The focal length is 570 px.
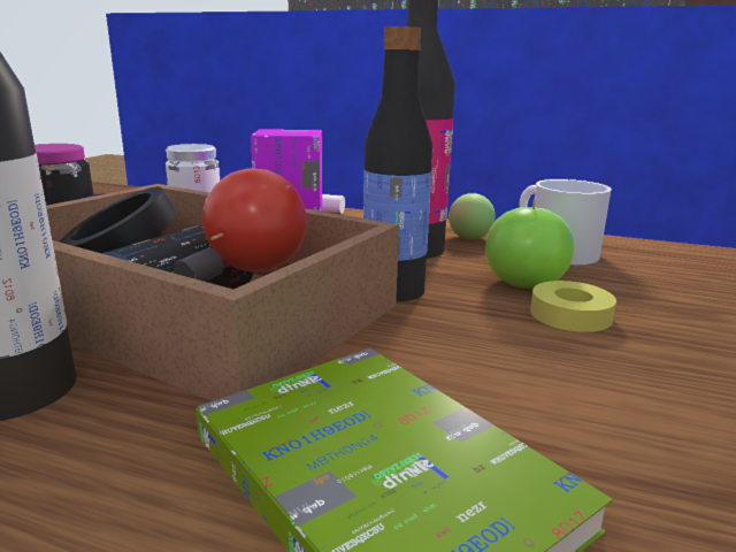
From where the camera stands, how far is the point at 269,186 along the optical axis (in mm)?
430

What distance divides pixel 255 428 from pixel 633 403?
240 millimetres

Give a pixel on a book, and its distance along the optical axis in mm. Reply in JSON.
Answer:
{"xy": [391, 467], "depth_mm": 277}

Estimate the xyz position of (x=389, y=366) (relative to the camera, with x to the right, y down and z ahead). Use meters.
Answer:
(0.014, 0.058, 0.370)

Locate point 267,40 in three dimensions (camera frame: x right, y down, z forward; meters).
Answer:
(-0.187, -0.436, 1.060)

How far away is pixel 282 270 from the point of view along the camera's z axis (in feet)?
1.224

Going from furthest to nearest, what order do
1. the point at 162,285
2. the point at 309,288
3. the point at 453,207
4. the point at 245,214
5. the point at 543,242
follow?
1. the point at 453,207
2. the point at 543,242
3. the point at 245,214
4. the point at 309,288
5. the point at 162,285

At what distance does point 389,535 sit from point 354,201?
0.904m

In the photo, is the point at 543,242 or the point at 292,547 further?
the point at 543,242

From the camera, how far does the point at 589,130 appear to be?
3.033 feet

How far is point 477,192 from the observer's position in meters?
1.018

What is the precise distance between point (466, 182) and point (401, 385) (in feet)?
2.388

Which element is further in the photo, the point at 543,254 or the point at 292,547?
the point at 543,254

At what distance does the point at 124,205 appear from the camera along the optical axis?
1.752 feet

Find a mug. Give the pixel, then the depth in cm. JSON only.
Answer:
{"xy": [575, 212], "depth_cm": 60.9}

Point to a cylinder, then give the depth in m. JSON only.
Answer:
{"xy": [200, 265], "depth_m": 0.429}

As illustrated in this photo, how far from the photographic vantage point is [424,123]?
0.485 meters

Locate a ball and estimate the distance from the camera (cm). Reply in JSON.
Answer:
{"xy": [472, 216], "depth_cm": 67.8}

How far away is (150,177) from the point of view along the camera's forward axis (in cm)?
125.1

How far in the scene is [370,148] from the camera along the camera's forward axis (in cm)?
48.5

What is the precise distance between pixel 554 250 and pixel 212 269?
0.982 feet
